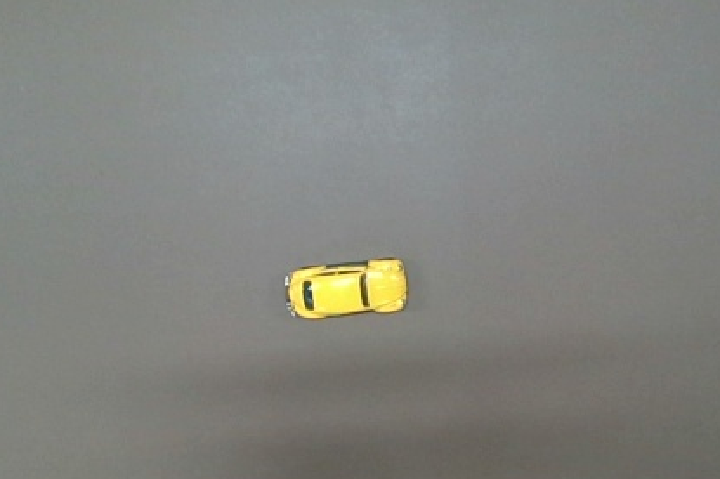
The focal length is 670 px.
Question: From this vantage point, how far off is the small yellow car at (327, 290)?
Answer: 23.3 inches, roughly.

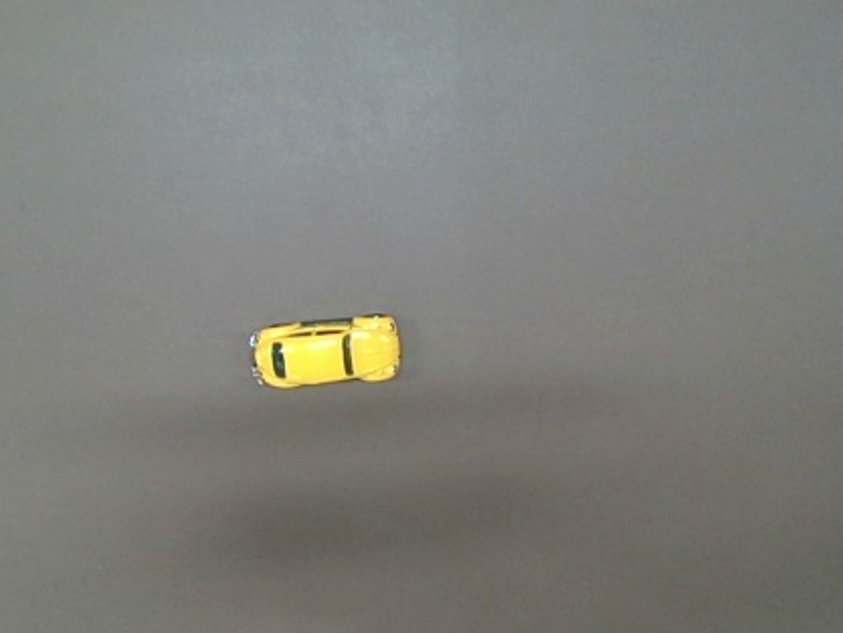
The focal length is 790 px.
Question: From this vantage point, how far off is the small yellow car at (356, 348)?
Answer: 22.2 inches, roughly.

